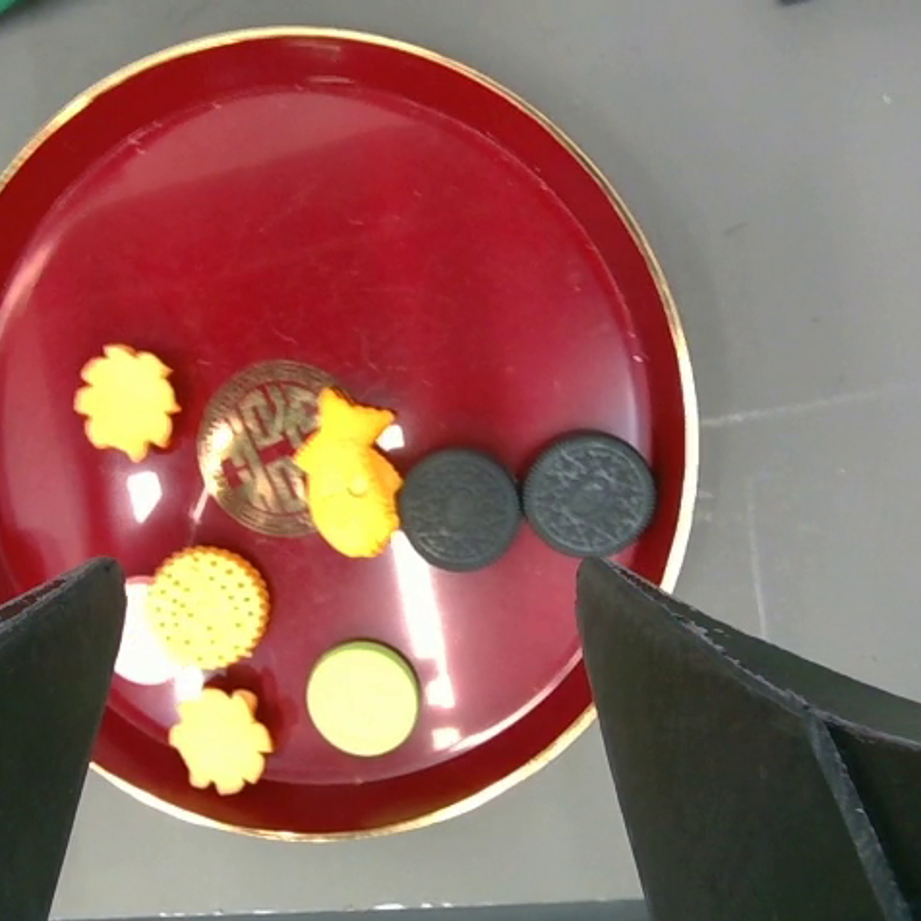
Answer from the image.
Horizontally, is the gripper to the left or right of the orange round cookie near (206, 594) in the frame? Return JSON. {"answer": "right"}
Should the gripper translate right or left in the image frame to decrease separation from the flower-shaped orange cookie near (223, 745)? Return JSON. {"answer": "left"}
Would a straight-line move of 0.1 meters from the gripper's fingertips be enough to reach the red plate near (314, 204)? Return JSON. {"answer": false}
Toward the orange round cookie near (206, 594), does the red plate near (314, 204) need to move up or down in the image? Return JSON. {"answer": "down"}
To place the orange round cookie near (206, 594) at the flower-shaped orange cookie near (223, 745), would a person move it down or up in the picture? Return JSON. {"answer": "down"}
Quick check: if the gripper pushes 0.1 meters straight ahead, do the fingertips stop short of the orange round cookie near (206, 594)? Return JSON. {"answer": false}
